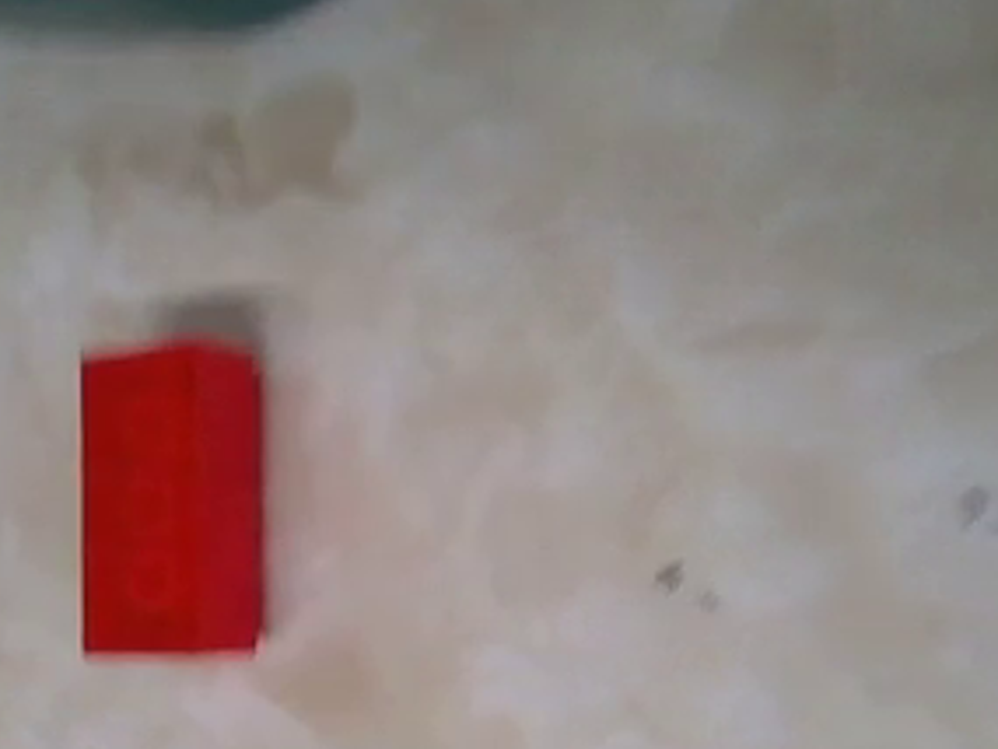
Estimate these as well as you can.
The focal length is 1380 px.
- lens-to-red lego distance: 11 inches
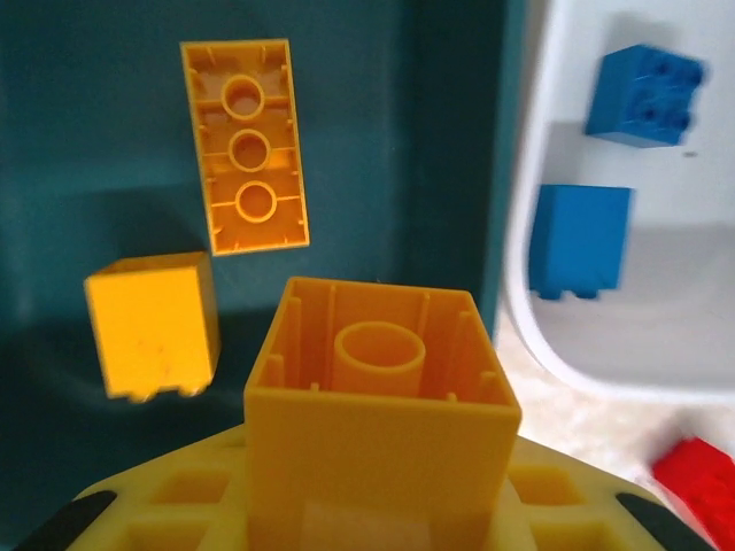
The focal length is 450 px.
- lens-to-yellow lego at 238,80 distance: 5 inches
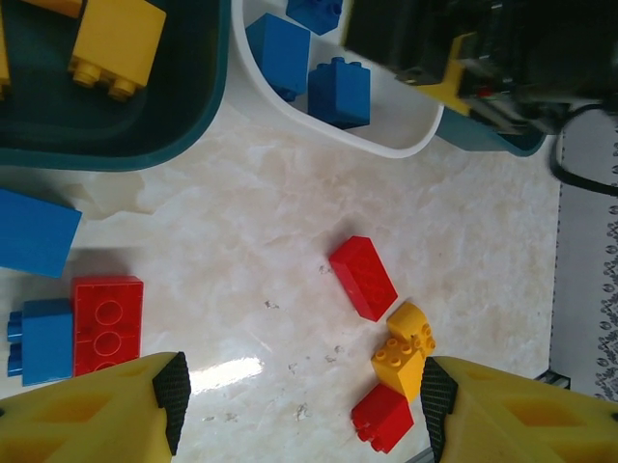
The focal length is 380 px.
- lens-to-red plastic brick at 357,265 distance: 11 inches
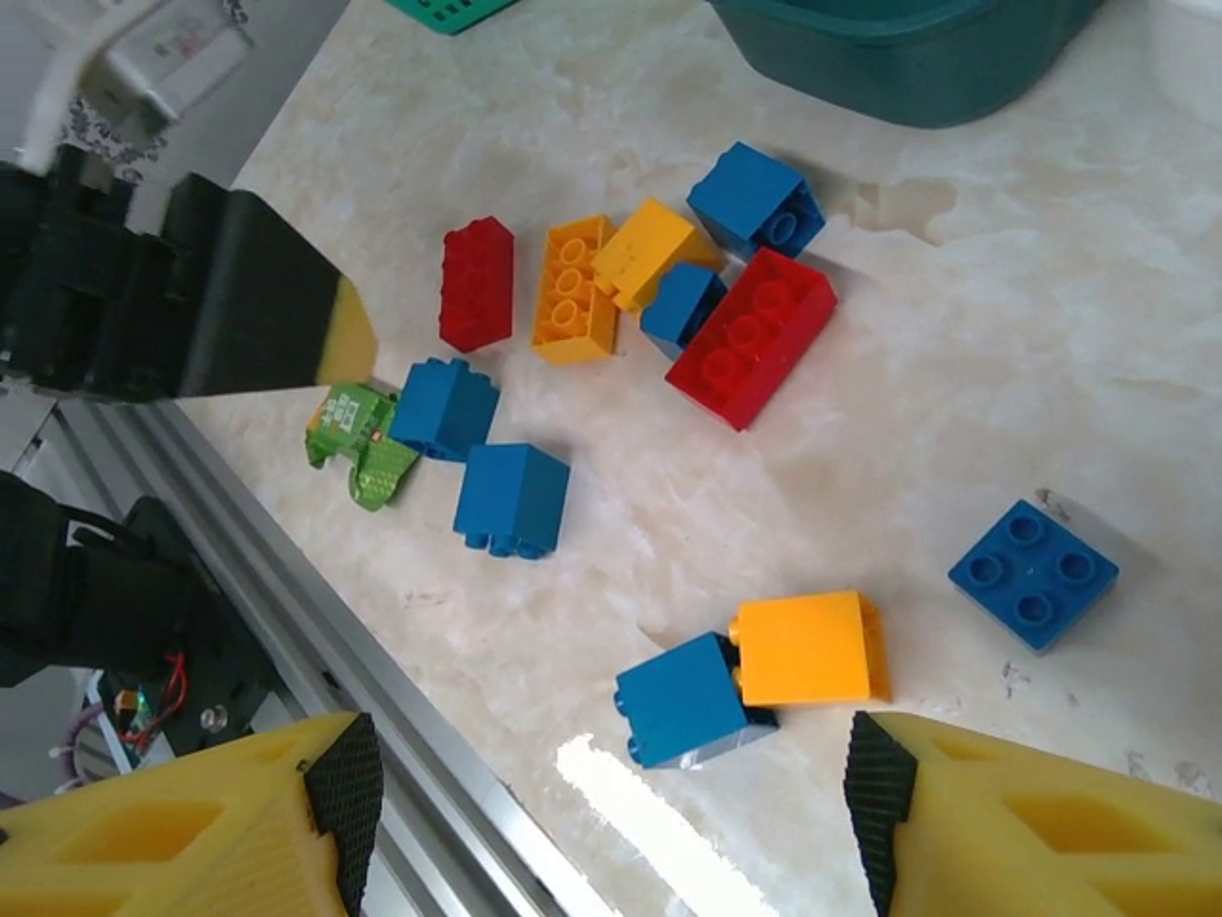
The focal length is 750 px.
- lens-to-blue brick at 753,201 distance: 11 inches
